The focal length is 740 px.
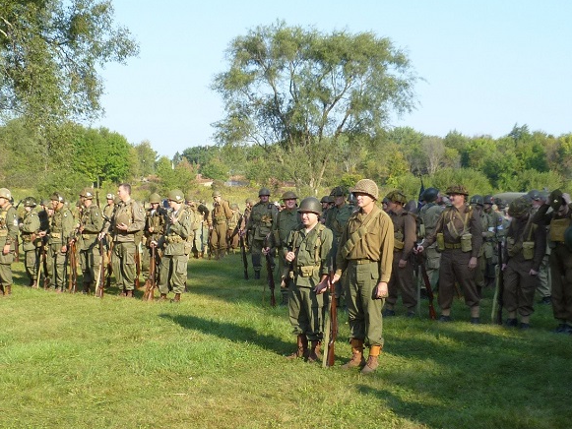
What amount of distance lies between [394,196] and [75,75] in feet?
30.2

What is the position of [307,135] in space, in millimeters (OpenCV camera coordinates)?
(1500, -5535, 52641)

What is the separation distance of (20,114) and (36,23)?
2178 millimetres

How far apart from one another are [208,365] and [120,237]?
6.52 meters

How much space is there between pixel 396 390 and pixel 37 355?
452cm

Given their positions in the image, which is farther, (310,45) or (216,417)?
(310,45)

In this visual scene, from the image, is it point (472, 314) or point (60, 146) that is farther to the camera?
point (60, 146)

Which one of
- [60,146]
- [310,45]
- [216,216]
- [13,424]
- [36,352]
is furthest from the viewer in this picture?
[310,45]

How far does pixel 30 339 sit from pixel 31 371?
6.32ft

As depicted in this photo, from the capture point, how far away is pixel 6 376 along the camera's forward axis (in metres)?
8.19

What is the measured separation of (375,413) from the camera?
690 centimetres

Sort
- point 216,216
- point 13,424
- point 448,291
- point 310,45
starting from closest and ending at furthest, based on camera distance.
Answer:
point 13,424 → point 448,291 → point 216,216 → point 310,45

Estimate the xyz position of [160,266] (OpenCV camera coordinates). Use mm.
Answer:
(-2481, 1029, 14603)

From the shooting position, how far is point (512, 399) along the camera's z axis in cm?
739

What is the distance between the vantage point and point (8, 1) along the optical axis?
55.9 feet

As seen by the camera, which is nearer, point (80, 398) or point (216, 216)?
point (80, 398)

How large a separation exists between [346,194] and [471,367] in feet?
21.4

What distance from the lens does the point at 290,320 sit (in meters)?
9.21

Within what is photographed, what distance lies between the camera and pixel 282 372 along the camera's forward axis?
27.7 ft

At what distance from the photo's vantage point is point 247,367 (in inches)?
342

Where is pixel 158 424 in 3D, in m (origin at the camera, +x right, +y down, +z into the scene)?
(-1.14, 1.89, 6.55)

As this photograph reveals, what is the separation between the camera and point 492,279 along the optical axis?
1554 centimetres

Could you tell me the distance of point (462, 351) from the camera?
9.53m
